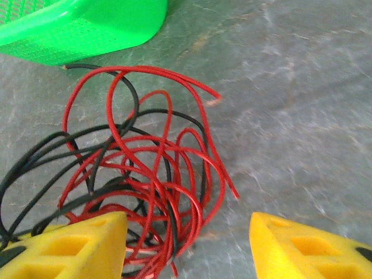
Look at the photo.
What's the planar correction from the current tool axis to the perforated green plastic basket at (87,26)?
Pointing the fingers straight at the perforated green plastic basket at (87,26) calls for a shift of 8.4 cm to the left and 7.3 cm up.
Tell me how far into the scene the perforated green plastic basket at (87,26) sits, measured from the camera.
From the viewpoint of this photo, the perforated green plastic basket at (87,26) is 18.7 cm away.
